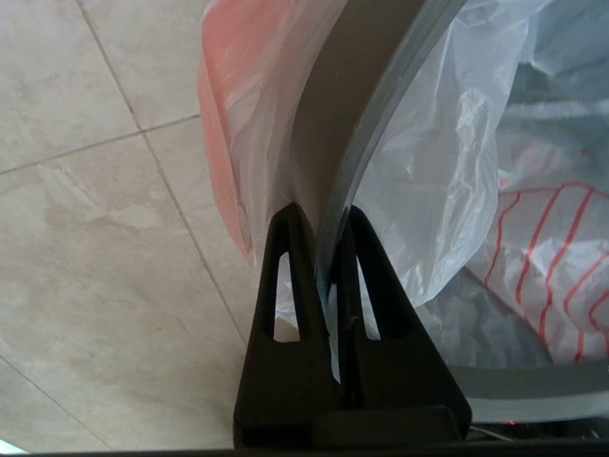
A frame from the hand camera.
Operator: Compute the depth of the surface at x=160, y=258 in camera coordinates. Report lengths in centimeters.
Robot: 46.9 centimeters from the camera.
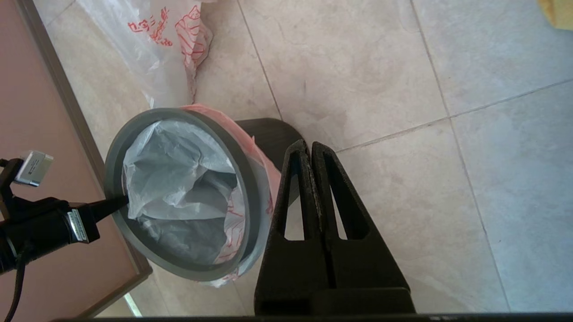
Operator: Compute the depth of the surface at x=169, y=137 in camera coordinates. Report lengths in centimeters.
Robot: 42.5 centimeters from the camera.
